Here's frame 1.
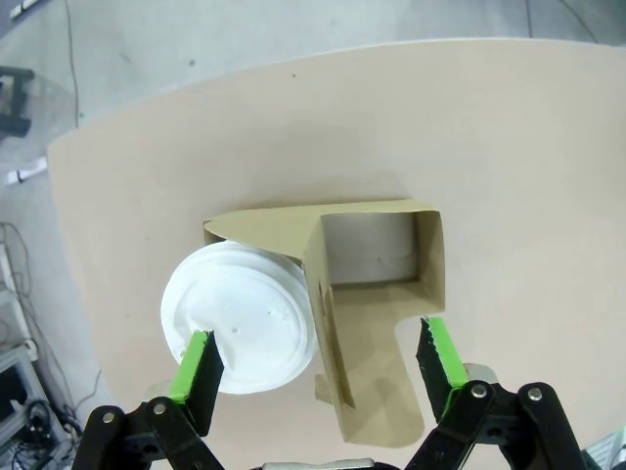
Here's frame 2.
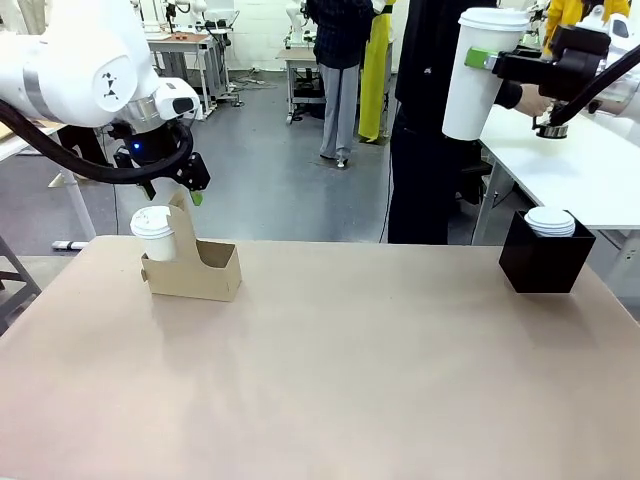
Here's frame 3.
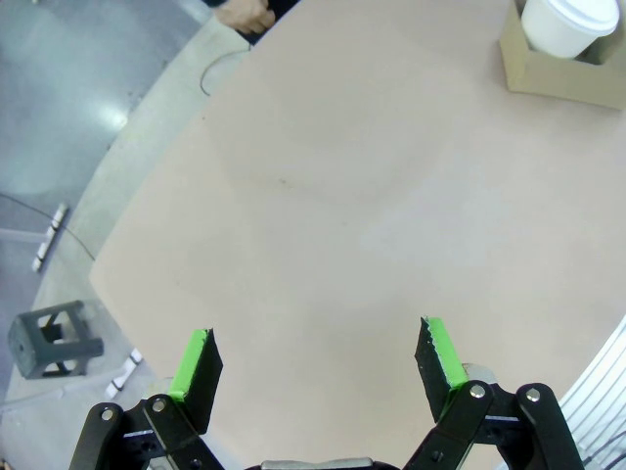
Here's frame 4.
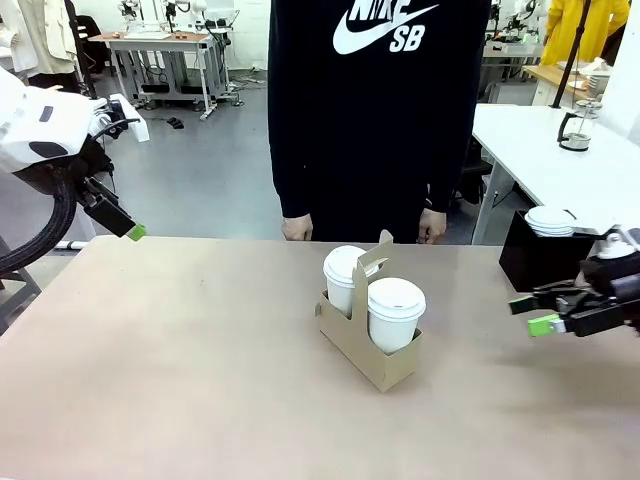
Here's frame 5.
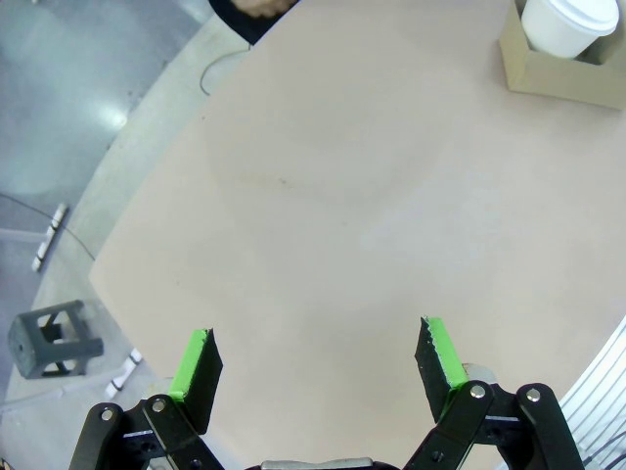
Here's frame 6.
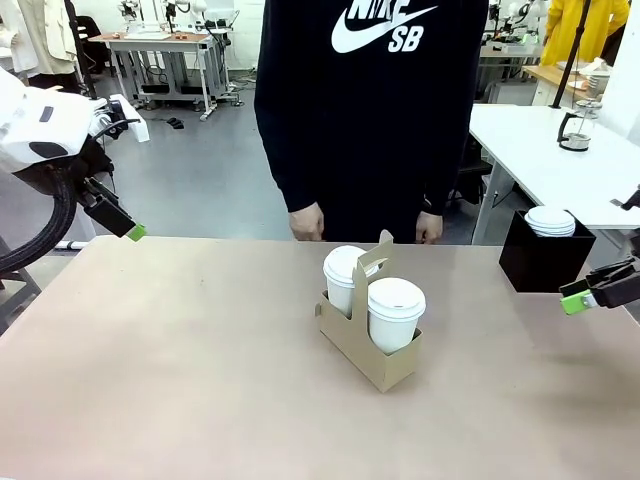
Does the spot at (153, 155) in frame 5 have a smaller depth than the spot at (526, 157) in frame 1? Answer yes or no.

no

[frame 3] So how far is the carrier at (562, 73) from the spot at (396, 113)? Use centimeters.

20.5

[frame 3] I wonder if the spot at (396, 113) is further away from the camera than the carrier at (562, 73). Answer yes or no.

yes

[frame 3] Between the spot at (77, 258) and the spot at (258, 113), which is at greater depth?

spot at (77, 258)

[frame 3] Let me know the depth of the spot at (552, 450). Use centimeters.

6.2

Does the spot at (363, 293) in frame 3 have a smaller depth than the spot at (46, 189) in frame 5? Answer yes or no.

yes

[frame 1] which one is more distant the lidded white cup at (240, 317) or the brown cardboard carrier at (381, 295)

brown cardboard carrier

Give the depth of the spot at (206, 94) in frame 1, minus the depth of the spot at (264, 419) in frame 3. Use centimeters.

-8.1

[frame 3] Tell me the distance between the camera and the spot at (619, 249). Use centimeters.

31.3

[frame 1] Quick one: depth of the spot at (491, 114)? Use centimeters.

32.2

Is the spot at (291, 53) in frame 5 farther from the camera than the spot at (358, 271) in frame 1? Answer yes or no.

yes

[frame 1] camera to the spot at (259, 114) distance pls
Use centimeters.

33.1

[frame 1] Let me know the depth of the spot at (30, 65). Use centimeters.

119.4

